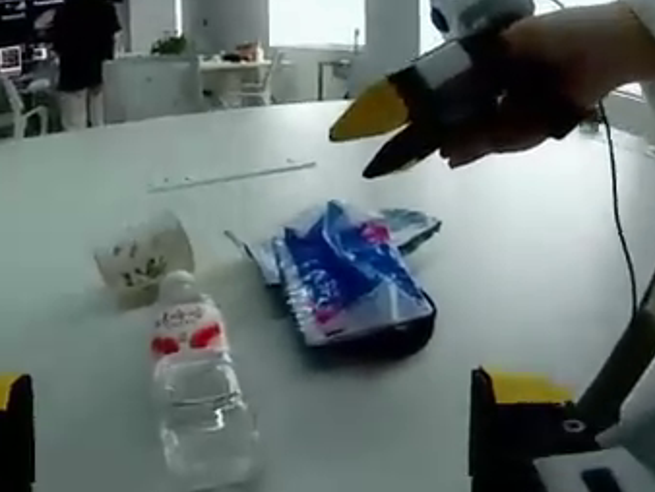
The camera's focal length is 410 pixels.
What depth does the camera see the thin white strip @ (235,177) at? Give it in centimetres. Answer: The camera is 65.1 cm from the thin white strip @ (235,177).
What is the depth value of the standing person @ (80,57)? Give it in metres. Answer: Estimated at 2.124 m.
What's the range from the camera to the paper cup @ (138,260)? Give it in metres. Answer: Close to 0.329 m.
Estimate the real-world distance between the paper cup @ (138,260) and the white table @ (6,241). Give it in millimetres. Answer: I get 253 mm.
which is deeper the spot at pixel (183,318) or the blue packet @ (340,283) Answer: The blue packet @ (340,283).
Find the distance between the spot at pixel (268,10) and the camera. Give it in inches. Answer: The depth is 166.4 in.
